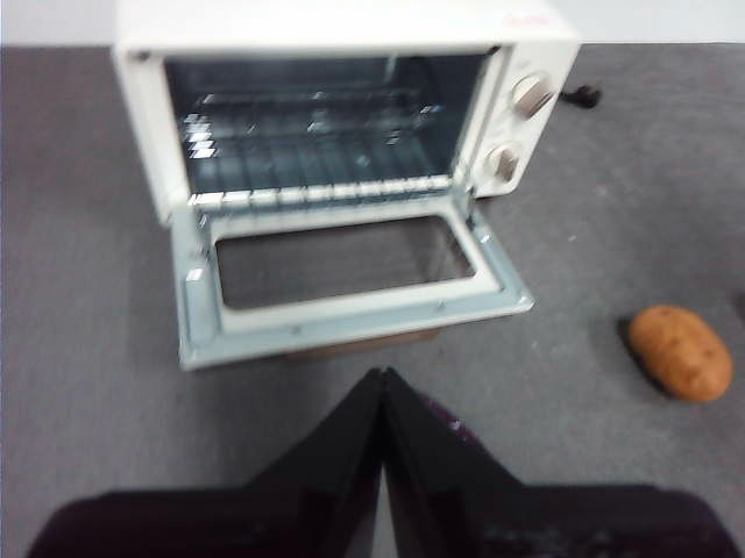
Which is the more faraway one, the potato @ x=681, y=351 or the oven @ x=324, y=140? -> The oven.
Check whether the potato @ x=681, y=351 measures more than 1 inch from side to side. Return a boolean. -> True
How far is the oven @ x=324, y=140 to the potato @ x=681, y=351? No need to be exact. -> Approximately 40 centimeters.
